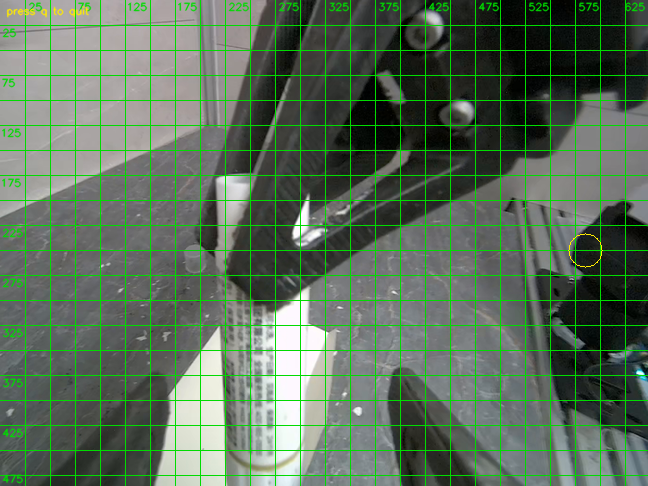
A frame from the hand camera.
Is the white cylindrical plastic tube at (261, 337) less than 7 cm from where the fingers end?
yep
